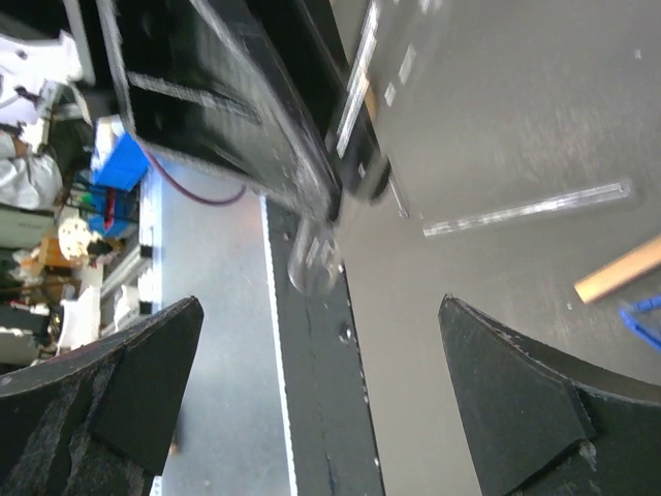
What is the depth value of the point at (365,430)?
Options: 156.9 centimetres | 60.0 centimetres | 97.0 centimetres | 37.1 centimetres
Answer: 37.1 centimetres
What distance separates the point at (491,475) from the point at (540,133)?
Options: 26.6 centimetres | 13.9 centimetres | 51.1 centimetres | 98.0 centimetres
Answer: 26.6 centimetres
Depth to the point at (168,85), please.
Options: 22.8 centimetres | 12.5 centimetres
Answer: 12.5 centimetres
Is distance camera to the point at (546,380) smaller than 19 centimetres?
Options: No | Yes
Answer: Yes
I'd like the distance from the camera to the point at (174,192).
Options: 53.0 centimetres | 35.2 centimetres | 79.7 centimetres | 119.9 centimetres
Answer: 79.7 centimetres
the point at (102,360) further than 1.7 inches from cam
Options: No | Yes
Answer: Yes
